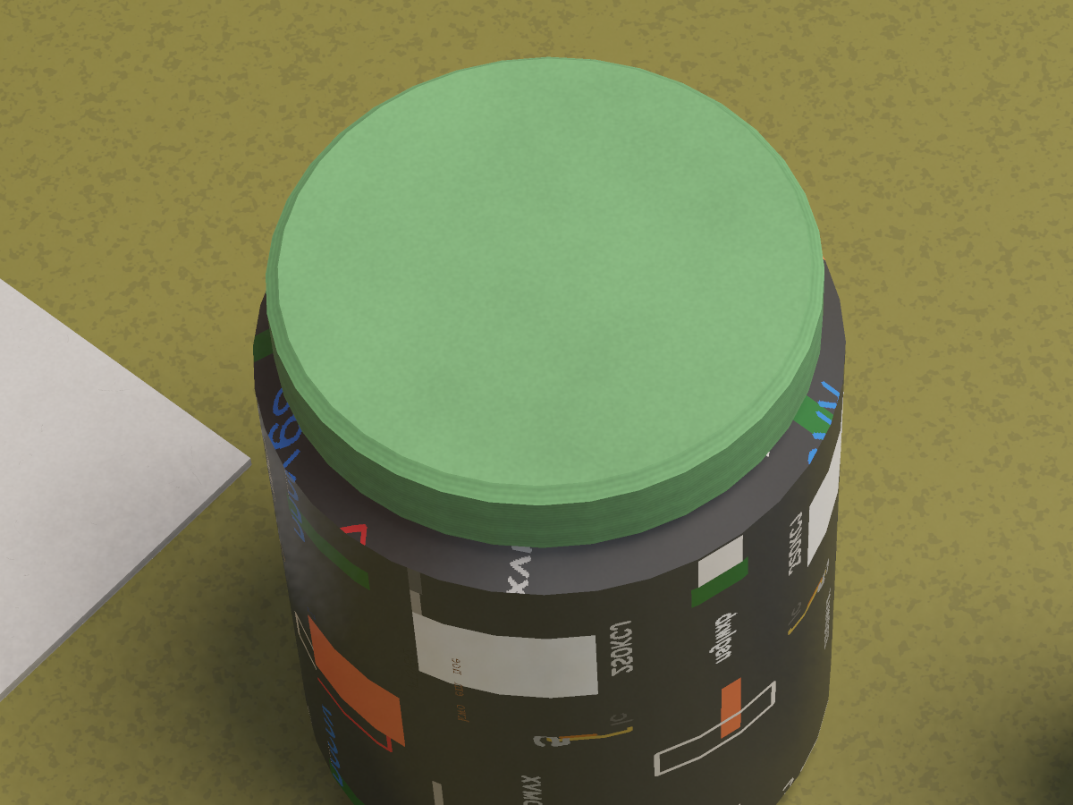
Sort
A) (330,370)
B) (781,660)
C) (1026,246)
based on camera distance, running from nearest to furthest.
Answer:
(330,370), (781,660), (1026,246)

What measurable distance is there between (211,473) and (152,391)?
0.071ft

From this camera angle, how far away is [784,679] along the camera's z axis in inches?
24.70

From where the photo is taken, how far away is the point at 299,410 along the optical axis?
0.58m

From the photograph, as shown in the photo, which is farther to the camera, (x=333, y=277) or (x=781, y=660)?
(x=781, y=660)

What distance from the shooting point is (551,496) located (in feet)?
1.84

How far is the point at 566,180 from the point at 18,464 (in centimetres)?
15.7

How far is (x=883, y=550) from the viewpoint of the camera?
0.69 m

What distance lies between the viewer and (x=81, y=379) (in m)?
0.72

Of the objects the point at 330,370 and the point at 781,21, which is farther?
the point at 781,21

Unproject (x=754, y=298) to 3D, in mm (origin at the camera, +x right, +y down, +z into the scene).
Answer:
(32, -15, 578)

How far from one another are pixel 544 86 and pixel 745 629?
8.8cm

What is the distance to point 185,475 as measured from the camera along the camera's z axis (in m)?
0.70

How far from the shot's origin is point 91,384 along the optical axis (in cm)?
71.7

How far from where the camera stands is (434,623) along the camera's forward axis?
1.927ft

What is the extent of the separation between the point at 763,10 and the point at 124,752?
7.79 inches

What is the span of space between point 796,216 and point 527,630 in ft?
0.24

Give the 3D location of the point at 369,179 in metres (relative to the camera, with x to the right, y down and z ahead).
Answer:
(-0.025, -0.033, 0.594)

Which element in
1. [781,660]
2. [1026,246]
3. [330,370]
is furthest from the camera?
[1026,246]

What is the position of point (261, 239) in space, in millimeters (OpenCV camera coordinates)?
(-51, -30, 737)

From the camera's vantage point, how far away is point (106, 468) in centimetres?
70.6

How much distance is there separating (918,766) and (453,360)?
0.14 m
